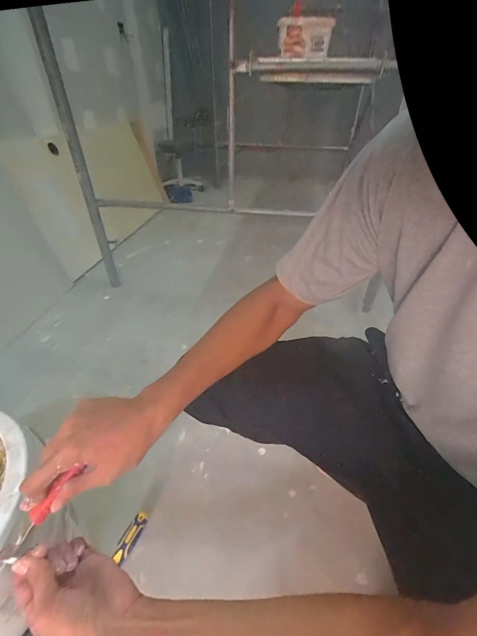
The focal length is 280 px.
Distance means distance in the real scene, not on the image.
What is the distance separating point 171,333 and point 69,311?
40.7 cm

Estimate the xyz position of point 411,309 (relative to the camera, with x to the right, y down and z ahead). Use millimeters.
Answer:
(179, -9, 290)

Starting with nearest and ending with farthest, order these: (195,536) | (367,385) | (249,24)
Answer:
(367,385) → (195,536) → (249,24)

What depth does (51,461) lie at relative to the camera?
0.286 m

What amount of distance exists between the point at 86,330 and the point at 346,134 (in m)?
2.181

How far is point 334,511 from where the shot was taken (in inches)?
24.81

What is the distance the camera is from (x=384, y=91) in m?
1.103

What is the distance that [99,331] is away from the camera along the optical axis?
3.486 feet

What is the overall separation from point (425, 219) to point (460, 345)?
118 mm

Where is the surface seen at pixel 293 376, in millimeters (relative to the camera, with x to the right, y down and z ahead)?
(95, 101, 490)

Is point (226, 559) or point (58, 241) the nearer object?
point (226, 559)

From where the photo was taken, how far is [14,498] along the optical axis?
0.316m

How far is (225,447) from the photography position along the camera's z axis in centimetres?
74.1

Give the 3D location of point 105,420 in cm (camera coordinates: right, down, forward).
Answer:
(-15.3, 11.8, 32.3)

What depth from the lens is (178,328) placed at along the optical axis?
1190 mm

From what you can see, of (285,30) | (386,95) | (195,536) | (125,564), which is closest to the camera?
(125,564)

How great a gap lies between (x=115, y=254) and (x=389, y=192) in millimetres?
1397

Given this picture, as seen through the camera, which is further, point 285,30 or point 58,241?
point 58,241

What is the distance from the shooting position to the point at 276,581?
0.548 metres

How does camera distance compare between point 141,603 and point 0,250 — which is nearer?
point 141,603

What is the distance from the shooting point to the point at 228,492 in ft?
2.189

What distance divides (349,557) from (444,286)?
0.600 metres

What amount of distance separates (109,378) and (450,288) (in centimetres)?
107.8
